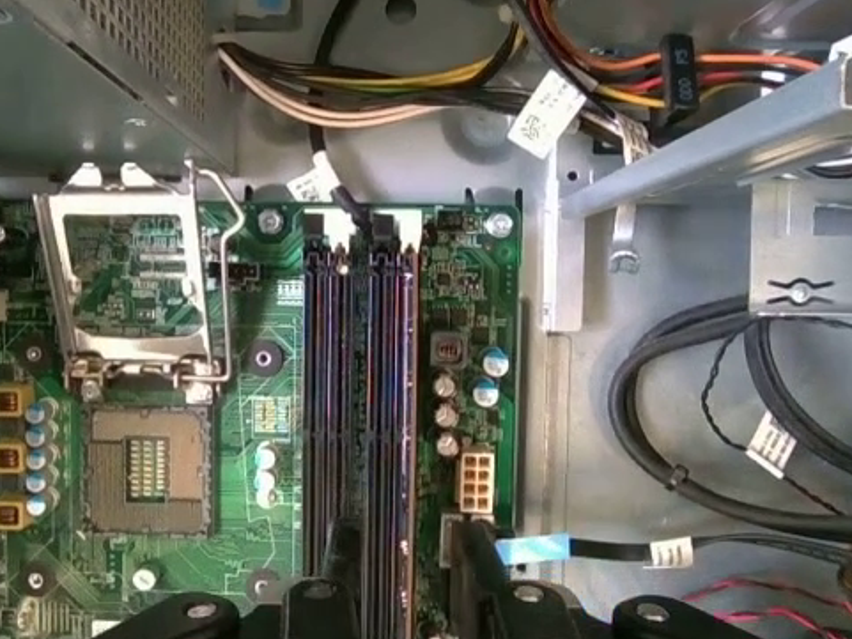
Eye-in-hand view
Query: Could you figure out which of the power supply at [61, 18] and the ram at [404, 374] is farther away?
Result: ram
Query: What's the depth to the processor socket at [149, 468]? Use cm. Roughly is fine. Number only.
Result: 23
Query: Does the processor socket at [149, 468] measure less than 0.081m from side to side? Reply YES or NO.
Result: YES
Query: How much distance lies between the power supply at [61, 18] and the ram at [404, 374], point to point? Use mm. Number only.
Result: 138
